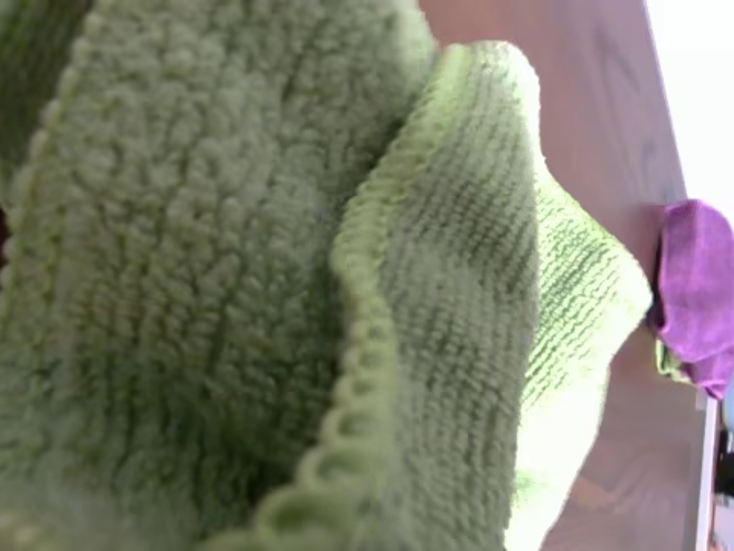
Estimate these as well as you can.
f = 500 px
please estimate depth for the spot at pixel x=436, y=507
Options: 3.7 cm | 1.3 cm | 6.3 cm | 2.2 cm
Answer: 6.3 cm
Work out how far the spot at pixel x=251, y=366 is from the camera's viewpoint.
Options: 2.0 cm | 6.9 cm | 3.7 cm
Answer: 6.9 cm
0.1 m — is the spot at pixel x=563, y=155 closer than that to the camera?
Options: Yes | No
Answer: No
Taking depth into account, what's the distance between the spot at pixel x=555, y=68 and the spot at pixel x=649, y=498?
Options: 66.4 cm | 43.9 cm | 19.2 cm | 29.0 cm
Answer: 43.9 cm
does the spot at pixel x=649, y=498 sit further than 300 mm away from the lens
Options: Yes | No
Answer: Yes
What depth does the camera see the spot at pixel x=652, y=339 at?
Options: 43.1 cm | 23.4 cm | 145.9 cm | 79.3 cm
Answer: 43.1 cm
